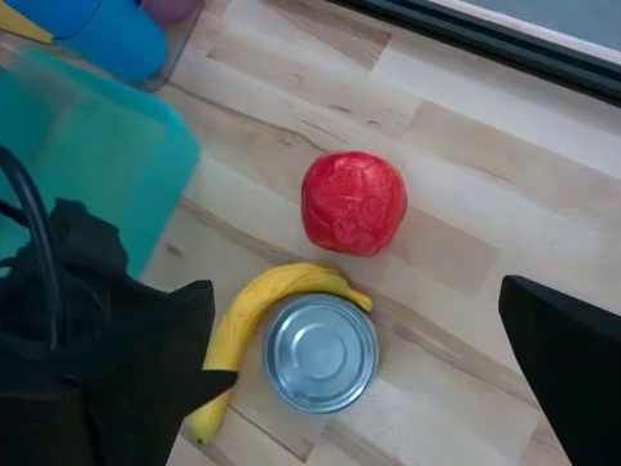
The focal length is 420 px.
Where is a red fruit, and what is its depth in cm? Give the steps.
Position in the image: (353, 196)
Edges: (302, 203), (406, 203)
Size in pixels = 406 - 302 = 104 px
Physical size ~ 7.3 cm
Distance = focal length * physical size / size in pixels = 420 * 7.3 / 104 = 29.5 cm
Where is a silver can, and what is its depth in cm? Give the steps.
Position in the image: (322, 344)
Edges: (286, 401), (355, 305)
Size in pixels = sqrt((355 - 286)**2 + (401 - 305)**2) = 118 px
Physical size ~ 8.5 cm
Distance = focal length * physical size / size in pixels = 420 * 8.5 / 118 = 30.3 cm
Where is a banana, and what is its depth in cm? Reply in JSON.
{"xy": [305, 277], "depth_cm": 32.4}
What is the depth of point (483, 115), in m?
0.34
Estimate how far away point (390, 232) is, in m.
0.29
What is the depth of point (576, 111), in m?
0.33
